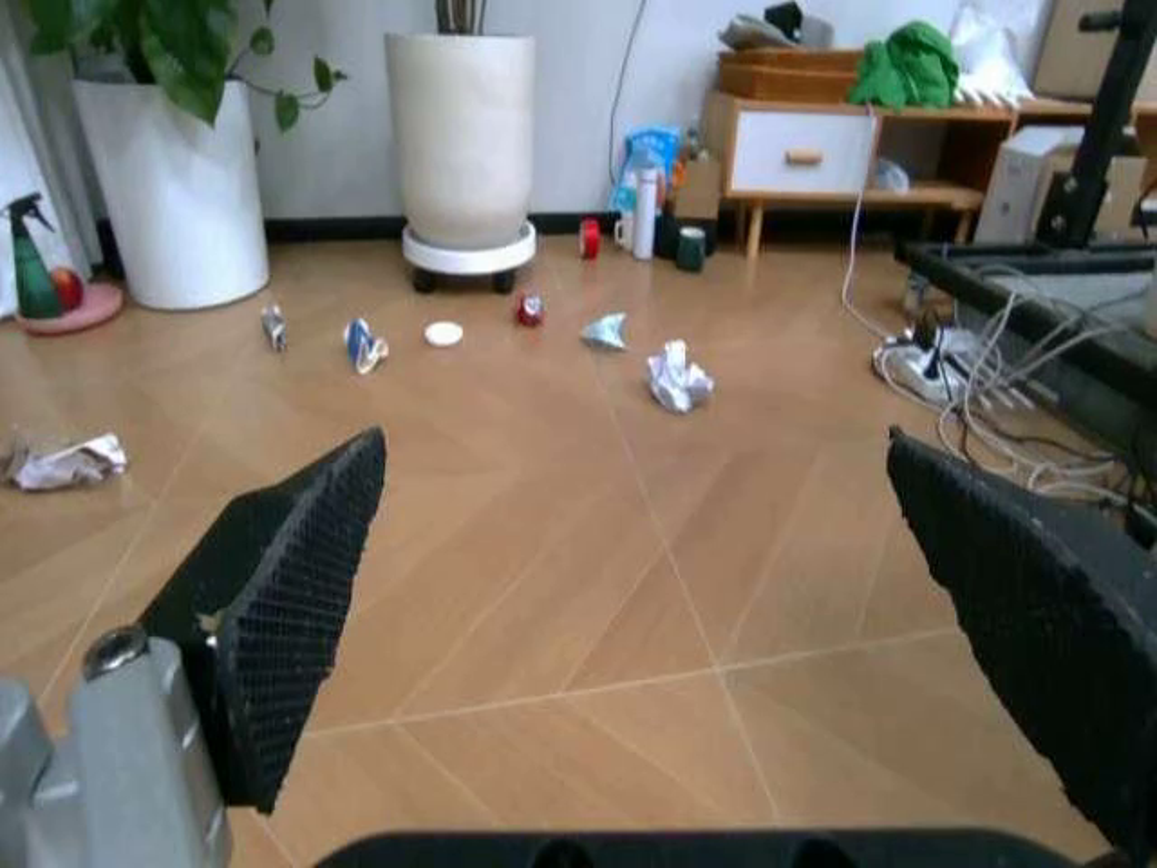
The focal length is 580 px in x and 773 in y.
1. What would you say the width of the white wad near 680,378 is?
10.8 cm
